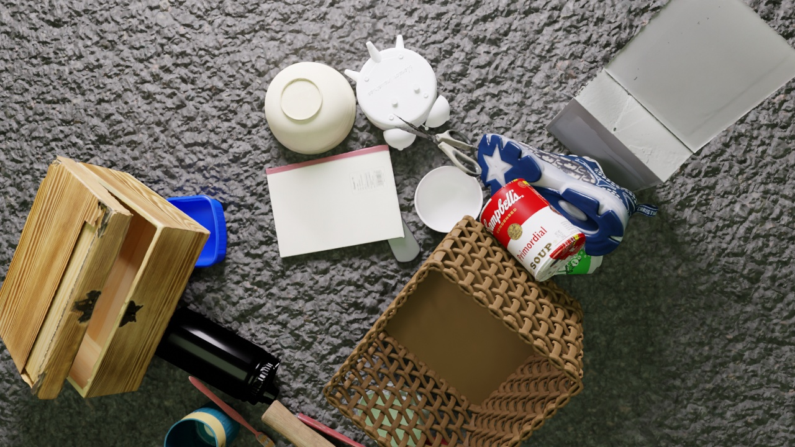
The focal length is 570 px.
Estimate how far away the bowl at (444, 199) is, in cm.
89.6
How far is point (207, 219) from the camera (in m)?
0.90
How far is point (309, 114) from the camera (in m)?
0.87
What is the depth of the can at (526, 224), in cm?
77.5
